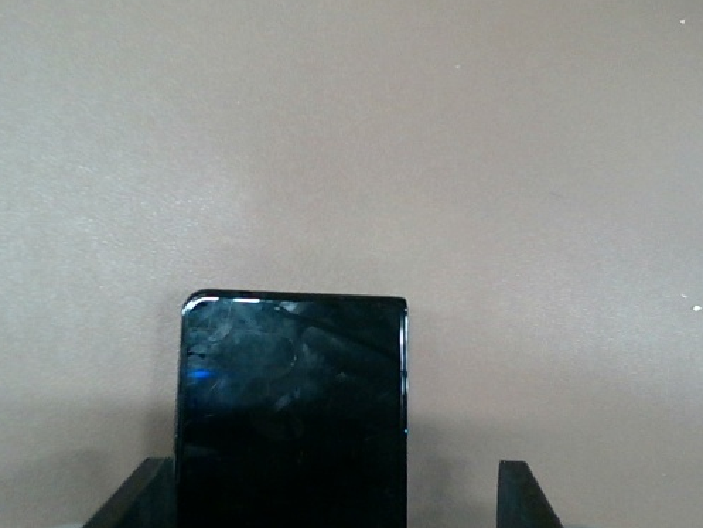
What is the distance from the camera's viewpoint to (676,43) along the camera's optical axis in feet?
0.786

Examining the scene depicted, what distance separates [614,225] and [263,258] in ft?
0.467

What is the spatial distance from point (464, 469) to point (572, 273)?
8.5 cm

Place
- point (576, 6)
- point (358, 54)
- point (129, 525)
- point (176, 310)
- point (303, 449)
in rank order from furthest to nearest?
point (576, 6), point (358, 54), point (176, 310), point (303, 449), point (129, 525)

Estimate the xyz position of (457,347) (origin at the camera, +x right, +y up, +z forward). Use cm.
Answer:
(3.8, -3.0, 19.6)

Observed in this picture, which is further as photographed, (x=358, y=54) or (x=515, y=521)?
(x=358, y=54)

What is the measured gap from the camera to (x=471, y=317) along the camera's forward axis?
0.199 metres

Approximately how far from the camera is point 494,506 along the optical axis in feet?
0.633

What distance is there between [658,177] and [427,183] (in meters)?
0.107

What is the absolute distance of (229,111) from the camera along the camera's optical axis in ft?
0.608

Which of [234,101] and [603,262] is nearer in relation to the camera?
[234,101]

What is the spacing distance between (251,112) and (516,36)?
0.113 m

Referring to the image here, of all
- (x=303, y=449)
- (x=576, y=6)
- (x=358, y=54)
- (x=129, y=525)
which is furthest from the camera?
(x=576, y=6)

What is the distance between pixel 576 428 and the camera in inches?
8.06

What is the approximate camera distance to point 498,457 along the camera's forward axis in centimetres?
19.6

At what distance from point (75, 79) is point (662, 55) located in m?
0.236

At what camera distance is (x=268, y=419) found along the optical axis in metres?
0.150

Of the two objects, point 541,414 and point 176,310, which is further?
point 541,414

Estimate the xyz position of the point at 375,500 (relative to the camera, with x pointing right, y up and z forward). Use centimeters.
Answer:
(0.7, -6.5, 15.1)

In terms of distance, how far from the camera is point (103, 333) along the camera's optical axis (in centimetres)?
16.8

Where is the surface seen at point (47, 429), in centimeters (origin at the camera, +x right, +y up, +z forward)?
(-8.8, -4.8, 16.2)

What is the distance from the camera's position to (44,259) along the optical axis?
16.7 centimetres

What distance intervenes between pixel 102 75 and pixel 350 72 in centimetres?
8.2
